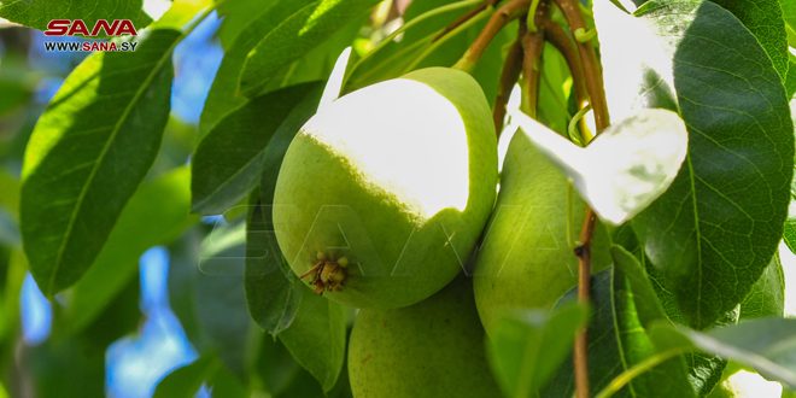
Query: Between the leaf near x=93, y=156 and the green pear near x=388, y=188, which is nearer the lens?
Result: The green pear
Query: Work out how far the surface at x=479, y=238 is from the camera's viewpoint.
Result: 46.2 centimetres
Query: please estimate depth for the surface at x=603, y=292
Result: 43.5 centimetres
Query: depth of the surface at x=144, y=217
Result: 68.0 centimetres
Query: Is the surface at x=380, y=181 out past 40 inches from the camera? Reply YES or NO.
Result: NO
